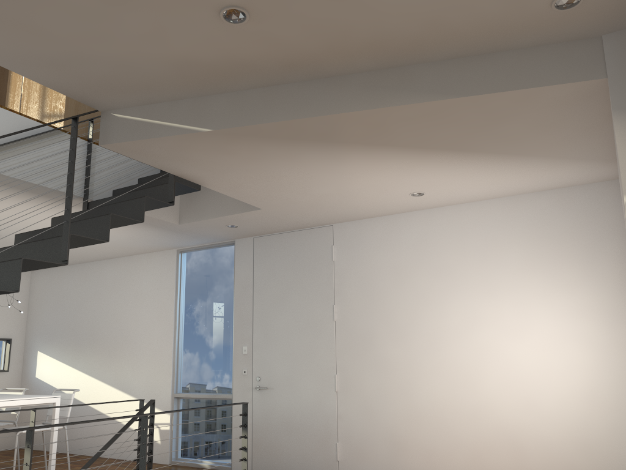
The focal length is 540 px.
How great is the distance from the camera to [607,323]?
3.67 metres

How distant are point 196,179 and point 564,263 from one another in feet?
8.69

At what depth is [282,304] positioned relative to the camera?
5032 mm

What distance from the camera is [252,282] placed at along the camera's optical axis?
207 inches

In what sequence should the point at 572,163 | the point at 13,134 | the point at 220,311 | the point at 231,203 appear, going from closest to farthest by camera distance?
1. the point at 13,134
2. the point at 572,163
3. the point at 231,203
4. the point at 220,311

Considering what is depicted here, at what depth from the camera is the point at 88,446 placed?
6026mm

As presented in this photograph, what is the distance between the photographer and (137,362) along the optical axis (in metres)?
5.86

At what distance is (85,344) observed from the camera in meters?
6.34

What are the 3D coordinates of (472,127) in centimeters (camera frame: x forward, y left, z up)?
(290, -86, 65)

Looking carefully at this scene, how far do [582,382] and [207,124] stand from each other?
297 centimetres

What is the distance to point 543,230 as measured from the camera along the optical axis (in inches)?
157

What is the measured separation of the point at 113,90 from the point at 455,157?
2001 millimetres

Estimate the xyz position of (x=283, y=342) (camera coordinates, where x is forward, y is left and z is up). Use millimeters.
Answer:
(4951, 265, -851)

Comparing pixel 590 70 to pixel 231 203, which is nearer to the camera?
pixel 590 70

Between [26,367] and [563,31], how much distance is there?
22.7ft

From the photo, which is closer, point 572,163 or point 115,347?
point 572,163

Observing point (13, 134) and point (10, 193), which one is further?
point (10, 193)

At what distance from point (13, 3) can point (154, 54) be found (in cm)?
59

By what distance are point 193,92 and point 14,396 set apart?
333 centimetres

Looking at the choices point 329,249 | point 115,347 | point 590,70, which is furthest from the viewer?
point 115,347

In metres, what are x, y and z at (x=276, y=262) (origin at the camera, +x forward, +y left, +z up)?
(5.15, 0.35, -0.13)

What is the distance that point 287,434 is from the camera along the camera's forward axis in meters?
4.78

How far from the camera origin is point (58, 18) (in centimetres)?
226
